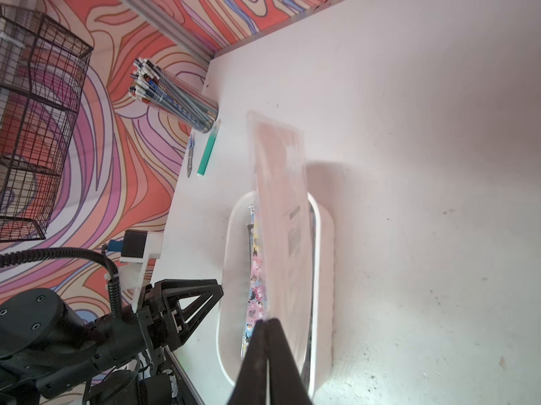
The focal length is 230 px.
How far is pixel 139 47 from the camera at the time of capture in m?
0.585

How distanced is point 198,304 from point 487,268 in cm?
33.6

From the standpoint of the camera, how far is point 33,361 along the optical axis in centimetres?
20.4

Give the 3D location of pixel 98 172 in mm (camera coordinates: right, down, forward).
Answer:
(-440, -72, 574)

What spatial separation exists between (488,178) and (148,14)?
0.765m

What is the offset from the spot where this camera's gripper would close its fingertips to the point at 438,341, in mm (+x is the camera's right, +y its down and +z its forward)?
(165, 76, 129)

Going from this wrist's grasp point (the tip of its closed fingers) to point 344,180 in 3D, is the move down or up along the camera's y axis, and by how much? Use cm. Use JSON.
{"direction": "up", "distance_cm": 7.9}

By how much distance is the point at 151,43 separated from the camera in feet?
1.974

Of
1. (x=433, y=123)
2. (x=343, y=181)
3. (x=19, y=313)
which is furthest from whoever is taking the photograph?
(x=343, y=181)

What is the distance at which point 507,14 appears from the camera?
0.800ft

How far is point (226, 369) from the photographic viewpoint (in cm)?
31.7

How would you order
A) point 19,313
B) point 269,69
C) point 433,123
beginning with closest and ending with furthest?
point 19,313, point 433,123, point 269,69

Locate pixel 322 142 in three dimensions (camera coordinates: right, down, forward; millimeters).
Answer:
(82, -88, 361)

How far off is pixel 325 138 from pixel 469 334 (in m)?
0.274

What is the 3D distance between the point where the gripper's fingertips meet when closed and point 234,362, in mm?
296

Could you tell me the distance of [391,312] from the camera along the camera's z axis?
10.02 inches

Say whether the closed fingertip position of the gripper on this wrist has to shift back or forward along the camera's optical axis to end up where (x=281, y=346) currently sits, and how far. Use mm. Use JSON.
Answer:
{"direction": "back", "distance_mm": 19}

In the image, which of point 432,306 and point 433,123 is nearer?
point 432,306

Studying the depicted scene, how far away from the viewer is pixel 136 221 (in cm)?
65.4

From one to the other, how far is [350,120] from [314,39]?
0.193 meters

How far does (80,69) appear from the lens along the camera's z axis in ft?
1.607

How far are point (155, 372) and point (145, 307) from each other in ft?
1.152

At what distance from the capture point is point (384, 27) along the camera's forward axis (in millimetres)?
334

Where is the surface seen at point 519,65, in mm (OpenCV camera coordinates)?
(247, -127, 229)

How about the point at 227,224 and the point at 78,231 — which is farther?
the point at 78,231

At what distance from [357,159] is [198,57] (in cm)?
61.9

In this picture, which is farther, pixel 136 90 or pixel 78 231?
pixel 78 231
